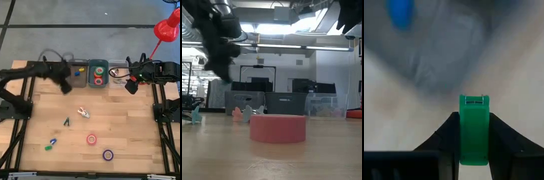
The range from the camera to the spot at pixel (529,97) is 8.3 in.
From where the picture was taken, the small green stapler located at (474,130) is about 3.4 in away.
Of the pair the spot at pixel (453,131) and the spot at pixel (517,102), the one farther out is the spot at pixel (517,102).
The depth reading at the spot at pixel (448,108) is 8.1 in.
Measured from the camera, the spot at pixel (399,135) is 7.9 in away.
